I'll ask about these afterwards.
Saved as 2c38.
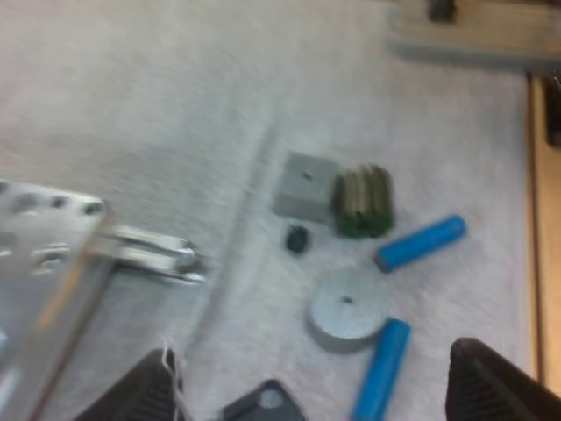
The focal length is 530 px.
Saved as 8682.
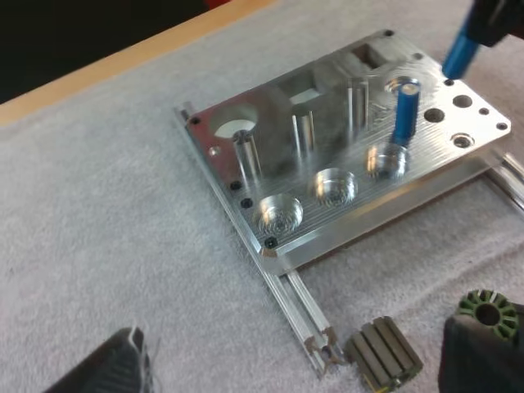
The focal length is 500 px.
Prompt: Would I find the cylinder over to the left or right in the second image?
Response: right

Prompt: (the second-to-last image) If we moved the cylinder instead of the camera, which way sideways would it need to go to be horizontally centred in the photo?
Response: left

